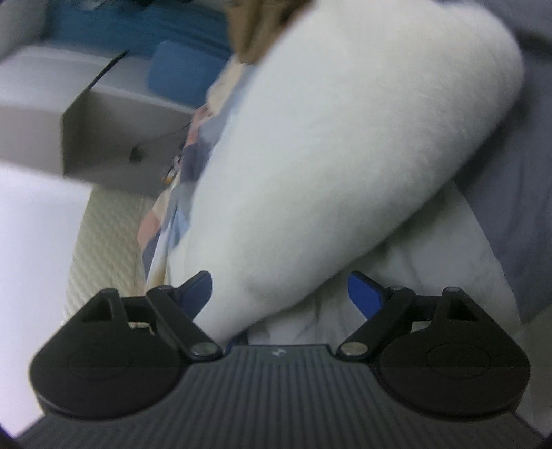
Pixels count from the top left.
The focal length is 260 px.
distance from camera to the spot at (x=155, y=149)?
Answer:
1.69 metres.
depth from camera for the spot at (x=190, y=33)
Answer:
1.74 metres.
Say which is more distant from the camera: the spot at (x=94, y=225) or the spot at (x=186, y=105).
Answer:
The spot at (x=186, y=105).
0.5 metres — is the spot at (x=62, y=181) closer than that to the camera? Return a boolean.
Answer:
False
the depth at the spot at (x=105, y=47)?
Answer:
1.56 metres.
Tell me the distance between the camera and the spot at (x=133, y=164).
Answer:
1.62 metres.
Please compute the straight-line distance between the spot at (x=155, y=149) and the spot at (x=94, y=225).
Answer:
0.75 metres.
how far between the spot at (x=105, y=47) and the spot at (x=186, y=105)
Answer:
1.26 metres.
